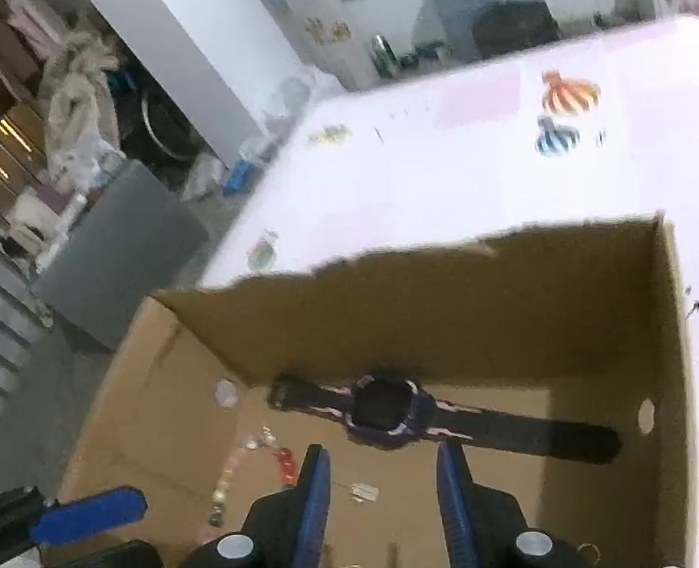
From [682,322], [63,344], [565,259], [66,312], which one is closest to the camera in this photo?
[682,322]

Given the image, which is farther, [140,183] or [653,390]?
[140,183]

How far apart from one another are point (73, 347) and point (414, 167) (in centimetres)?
186.6

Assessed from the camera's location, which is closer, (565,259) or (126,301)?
(565,259)

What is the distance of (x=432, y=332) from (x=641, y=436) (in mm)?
123

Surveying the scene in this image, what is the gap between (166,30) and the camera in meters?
1.414

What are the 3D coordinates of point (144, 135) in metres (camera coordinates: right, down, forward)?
(-0.890, -0.664, 1.856)

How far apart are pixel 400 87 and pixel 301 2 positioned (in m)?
1.353

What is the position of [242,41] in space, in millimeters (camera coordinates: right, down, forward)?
(-422, -950, 1633)

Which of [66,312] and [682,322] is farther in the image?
[66,312]

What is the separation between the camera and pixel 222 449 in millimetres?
325

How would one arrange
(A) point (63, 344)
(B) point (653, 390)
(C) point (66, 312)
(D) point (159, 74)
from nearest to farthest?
(B) point (653, 390) → (C) point (66, 312) → (D) point (159, 74) → (A) point (63, 344)

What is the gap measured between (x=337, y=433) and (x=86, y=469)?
16.3 centimetres

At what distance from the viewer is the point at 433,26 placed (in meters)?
1.710

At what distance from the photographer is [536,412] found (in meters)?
0.233

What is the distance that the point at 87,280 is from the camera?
53.90 inches

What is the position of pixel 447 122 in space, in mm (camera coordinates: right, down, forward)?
(100, -172, 471)

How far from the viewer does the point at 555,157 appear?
1.173ft

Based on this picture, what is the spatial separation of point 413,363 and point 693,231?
202 millimetres

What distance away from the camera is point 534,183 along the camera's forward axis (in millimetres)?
350

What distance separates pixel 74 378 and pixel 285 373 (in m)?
1.684

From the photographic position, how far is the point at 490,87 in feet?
1.575

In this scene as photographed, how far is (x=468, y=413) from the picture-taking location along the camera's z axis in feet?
0.819
